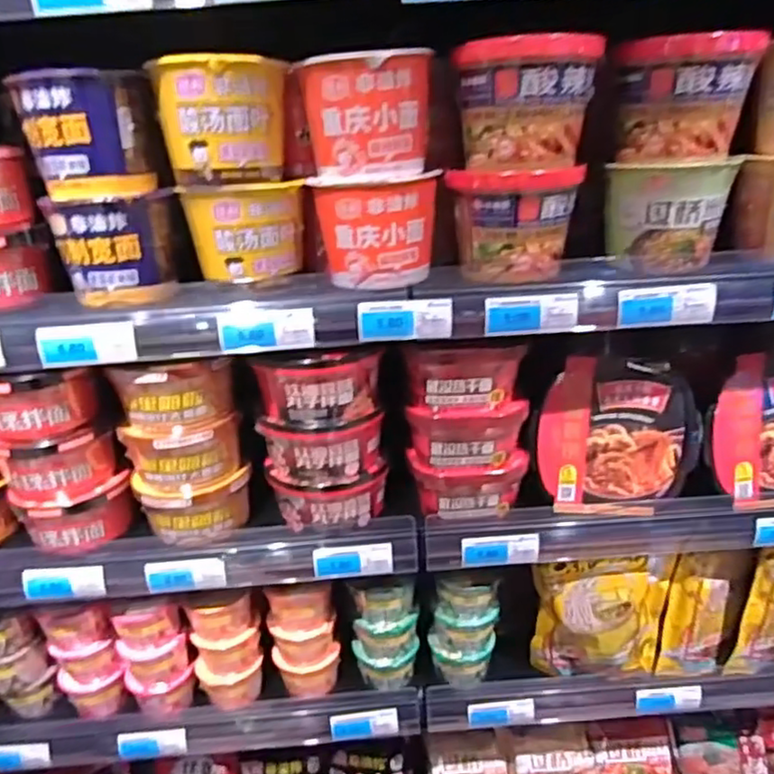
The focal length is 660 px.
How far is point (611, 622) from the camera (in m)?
0.898
